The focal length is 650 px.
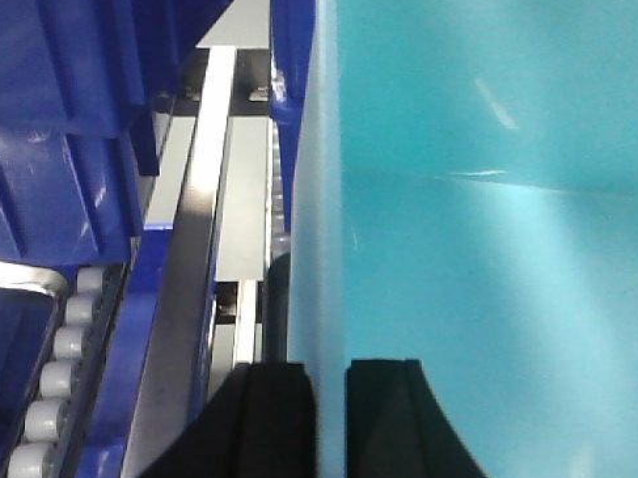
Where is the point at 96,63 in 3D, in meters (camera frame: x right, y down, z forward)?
(-0.136, -0.107, 0.395)

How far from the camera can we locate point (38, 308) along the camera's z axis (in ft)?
1.86

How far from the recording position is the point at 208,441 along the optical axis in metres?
0.09

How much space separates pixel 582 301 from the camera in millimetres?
228

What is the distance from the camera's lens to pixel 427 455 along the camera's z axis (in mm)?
85

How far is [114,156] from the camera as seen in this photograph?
1.654ft

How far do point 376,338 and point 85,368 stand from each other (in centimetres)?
35.4

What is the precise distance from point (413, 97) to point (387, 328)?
0.08 meters

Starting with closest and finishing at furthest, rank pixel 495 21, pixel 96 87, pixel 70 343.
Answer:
pixel 495 21
pixel 96 87
pixel 70 343

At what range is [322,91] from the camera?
15.1 cm

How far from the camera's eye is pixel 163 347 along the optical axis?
47.6cm

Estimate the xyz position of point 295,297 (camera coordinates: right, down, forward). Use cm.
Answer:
(-0.6, 1.5, 16.7)

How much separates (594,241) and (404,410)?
16.9 cm

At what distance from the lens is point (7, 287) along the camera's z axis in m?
0.56

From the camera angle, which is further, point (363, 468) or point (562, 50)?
point (562, 50)

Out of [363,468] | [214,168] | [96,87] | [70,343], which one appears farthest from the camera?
[214,168]

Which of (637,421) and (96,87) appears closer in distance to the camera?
(637,421)

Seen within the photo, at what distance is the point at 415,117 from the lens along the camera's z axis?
23.1 centimetres

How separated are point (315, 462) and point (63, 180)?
0.47 meters

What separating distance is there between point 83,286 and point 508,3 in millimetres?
469

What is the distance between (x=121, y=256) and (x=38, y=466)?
0.21m

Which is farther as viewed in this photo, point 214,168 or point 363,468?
point 214,168

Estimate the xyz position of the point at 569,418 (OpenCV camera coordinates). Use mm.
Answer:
(83, 60, 223)
